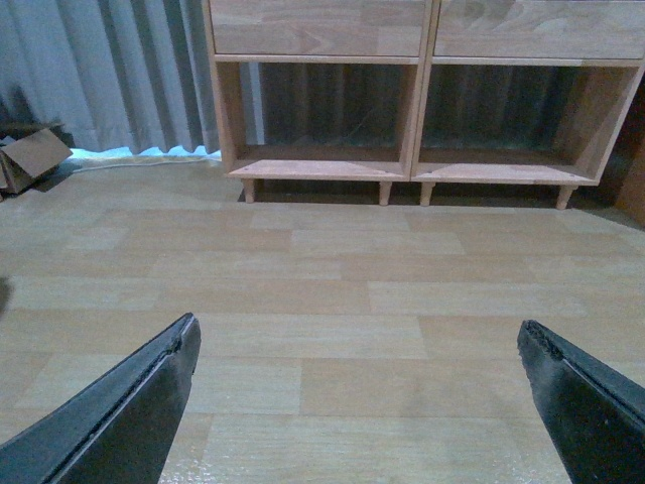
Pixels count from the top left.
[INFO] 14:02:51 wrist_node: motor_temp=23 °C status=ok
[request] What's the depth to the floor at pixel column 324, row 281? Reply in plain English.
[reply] The range from the camera to the floor at pixel column 324, row 281 is 0.971 m.
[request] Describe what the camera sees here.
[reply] The view looks across a pale wood-look floor towards light wooden shelf units on short legs, with open compartments below closed wooden fronts. A bluish-grey curtain hangs at the back left, with a brown cardboard box near it at the left edge. Two dark gripper fingers reach in from the lower left and lower right.
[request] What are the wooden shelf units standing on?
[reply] The wood-look floor
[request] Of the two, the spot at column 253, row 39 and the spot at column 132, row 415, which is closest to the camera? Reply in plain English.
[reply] For the spot at column 253, row 39 versus the spot at column 132, row 415, closer to the camera is the spot at column 132, row 415.
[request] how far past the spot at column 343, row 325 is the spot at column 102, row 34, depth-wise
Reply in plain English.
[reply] Subtracting the depth of the spot at column 343, row 325 from that of the spot at column 102, row 34 gives 0.587 m.
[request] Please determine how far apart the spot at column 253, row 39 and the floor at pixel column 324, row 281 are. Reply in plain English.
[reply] In the real scene, the spot at column 253, row 39 and the floor at pixel column 324, row 281 are separated by 0.658 m, point to point.
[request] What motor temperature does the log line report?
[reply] 23 °C
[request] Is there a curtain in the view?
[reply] Yes, a bluish-grey curtain hangs at the back left.
